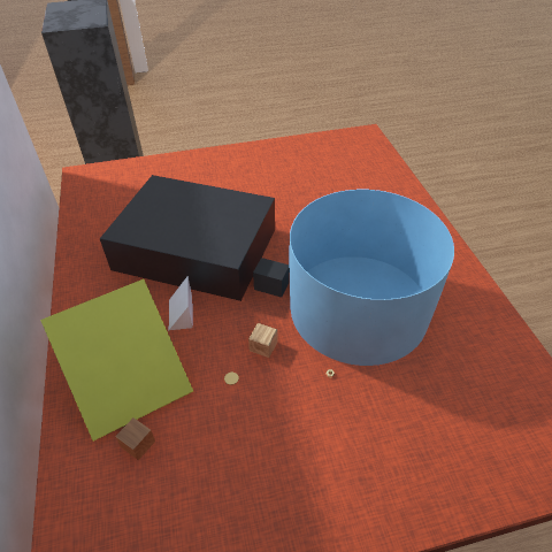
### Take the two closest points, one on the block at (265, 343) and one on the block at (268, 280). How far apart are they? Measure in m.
0.08 m

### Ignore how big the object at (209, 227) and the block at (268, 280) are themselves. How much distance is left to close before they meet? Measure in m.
0.01 m

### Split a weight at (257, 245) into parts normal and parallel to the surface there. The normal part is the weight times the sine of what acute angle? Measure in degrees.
2°

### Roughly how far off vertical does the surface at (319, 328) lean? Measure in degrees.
2°

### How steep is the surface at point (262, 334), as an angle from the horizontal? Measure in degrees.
0°

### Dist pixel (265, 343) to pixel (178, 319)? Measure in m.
0.14 m

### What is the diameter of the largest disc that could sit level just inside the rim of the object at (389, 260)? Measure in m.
0.22 m

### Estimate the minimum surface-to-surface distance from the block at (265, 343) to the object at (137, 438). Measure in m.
0.18 m

